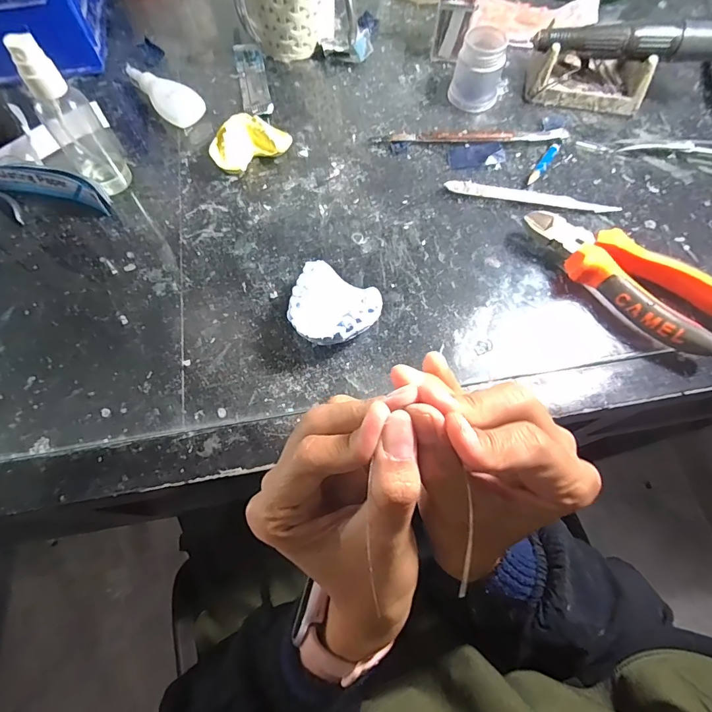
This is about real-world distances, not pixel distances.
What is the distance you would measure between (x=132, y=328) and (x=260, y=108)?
229mm

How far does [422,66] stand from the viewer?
0.41 m

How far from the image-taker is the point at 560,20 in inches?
17.44

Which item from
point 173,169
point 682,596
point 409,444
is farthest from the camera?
point 682,596

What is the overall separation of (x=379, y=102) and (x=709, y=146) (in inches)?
11.40

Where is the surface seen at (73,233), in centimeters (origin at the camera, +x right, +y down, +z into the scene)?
(-22.1, -9.6, 32.6)

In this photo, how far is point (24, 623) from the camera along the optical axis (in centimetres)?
86.9

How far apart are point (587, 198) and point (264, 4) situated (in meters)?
0.33

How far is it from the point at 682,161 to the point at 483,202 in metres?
0.18

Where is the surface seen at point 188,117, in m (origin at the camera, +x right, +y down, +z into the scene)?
(-0.147, -0.209, 0.366)

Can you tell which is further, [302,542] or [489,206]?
[489,206]

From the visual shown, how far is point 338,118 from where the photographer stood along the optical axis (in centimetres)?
37.8

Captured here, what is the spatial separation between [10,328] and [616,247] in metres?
0.43

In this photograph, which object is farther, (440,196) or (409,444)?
(440,196)

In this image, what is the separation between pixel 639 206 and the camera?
0.34 metres

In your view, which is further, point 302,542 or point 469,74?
point 469,74

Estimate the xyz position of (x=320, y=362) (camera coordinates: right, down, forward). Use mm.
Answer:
(-24, 4, 289)

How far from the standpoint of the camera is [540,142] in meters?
0.37

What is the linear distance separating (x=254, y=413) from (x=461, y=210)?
0.23 m

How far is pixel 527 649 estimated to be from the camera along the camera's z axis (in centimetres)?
23.7

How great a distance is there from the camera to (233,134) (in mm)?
340

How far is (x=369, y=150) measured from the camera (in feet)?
1.19

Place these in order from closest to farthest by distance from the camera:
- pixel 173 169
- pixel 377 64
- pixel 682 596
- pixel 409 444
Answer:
pixel 409 444 → pixel 173 169 → pixel 377 64 → pixel 682 596
